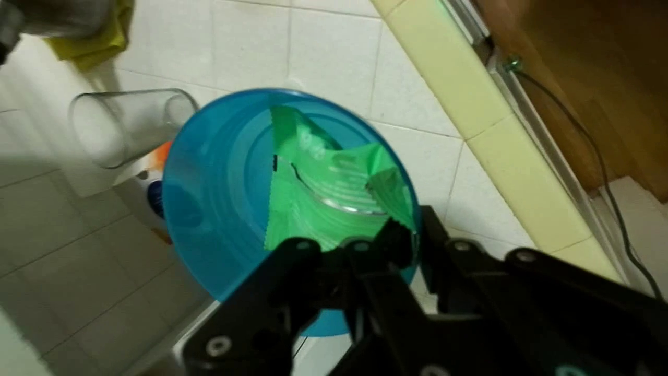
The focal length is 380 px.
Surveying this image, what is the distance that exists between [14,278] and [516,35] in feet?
4.089

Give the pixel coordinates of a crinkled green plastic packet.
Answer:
(324, 193)

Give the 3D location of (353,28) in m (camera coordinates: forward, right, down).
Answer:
(0.413, 0.017, -0.173)

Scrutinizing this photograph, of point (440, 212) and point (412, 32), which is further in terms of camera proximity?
point (440, 212)

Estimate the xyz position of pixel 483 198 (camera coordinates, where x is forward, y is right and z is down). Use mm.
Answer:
(428, 164, 10)

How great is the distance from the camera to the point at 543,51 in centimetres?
110.2

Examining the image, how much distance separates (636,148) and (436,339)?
1.339 meters

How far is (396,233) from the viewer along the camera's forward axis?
139 mm

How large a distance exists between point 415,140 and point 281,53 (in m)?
0.189

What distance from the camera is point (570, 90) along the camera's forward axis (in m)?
1.112

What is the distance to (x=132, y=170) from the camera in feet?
1.333

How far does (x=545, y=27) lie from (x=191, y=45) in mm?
1006

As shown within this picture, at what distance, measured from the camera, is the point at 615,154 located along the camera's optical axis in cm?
113.0

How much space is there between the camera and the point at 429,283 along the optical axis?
0.328 feet

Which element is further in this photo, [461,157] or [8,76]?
[8,76]

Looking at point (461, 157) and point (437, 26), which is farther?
point (461, 157)

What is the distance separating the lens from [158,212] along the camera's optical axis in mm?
424

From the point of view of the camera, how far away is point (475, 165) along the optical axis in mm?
418
